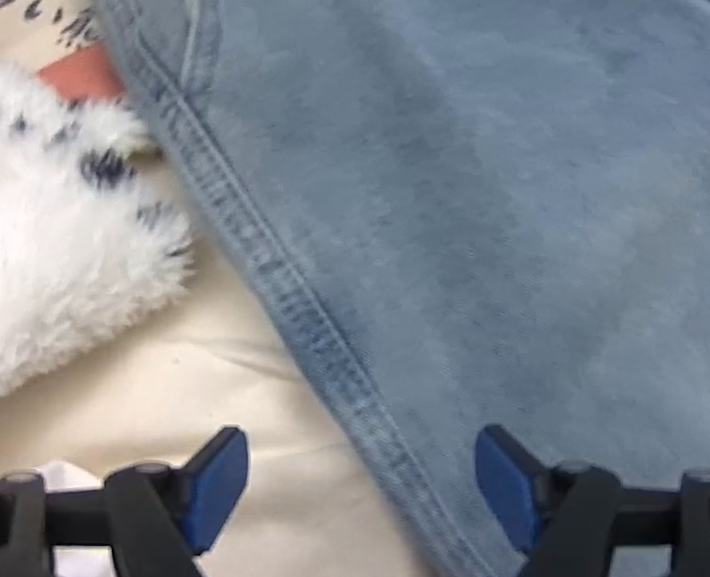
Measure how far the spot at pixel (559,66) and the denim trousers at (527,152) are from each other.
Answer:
0.046 m
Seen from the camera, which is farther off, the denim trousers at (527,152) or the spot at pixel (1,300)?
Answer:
the denim trousers at (527,152)
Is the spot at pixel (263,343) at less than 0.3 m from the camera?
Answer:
yes
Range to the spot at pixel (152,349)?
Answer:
0.190 m
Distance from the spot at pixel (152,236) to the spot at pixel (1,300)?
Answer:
0.052 m
